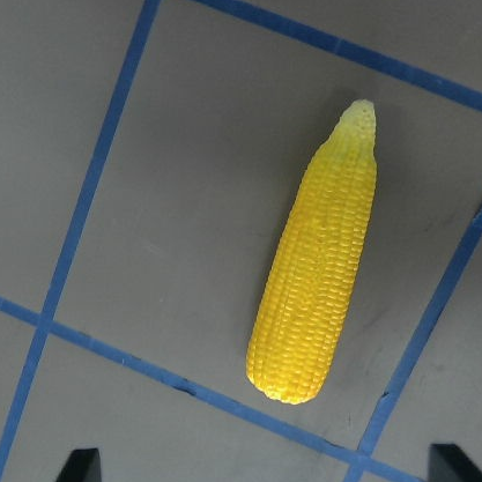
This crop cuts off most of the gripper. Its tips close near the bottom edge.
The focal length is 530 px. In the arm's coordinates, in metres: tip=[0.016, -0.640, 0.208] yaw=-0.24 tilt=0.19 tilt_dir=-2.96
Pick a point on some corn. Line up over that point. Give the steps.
Corn: pixel (303, 308)
Where the gripper would land: (286, 316)
Offset right in the picture ≈ 0.010 m
Offset up in the picture ≈ 0.006 m
Picture right, in the arm's axes = (cos(yaw), sin(yaw)) = (cos(-0.24), sin(-0.24)) = (0.971, -0.238)
Picture up, in the arm's axes = (-sin(yaw), cos(yaw)) = (0.238, 0.971)
Move = offset right × picture right + offset up × picture up = 0.010 × (0.971, -0.238) + 0.006 × (0.238, 0.971) = (0.011, 0.003) m
Target = tip + move = (0.016, -0.640) + (0.011, 0.003) = (0.027, -0.637) m
Length of the move = √(0.011² + 0.003²) = 0.011 m
Lined up already (within 0.02 m)? 0.011 < 0.02, so yes
